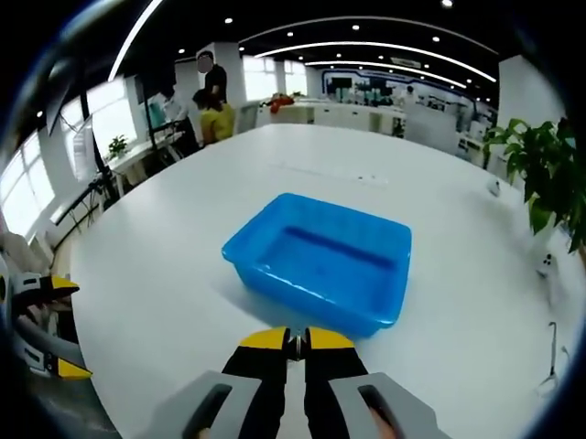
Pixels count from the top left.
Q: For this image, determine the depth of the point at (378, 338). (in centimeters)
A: about 15.0 cm
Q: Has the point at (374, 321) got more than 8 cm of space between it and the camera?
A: yes
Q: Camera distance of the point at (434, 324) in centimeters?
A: about 14.8 cm
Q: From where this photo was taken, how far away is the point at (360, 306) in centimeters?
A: about 17.6 cm
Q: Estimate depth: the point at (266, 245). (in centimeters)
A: about 23.9 cm
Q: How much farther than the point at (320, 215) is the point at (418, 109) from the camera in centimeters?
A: about 76.9 cm
